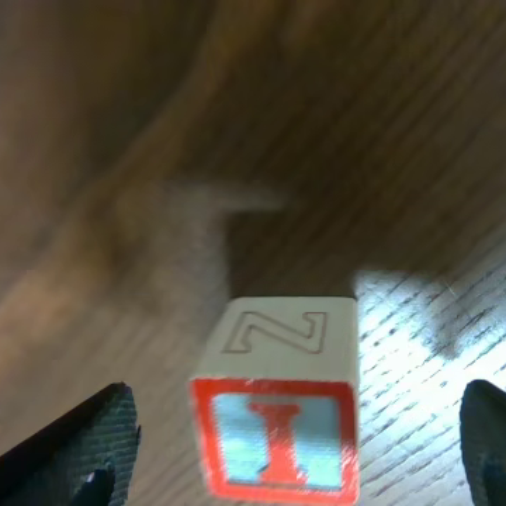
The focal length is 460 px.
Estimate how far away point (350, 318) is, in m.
0.097
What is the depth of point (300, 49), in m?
0.086
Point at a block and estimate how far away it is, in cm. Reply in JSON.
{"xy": [276, 378], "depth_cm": 7.9}
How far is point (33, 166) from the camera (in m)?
0.103
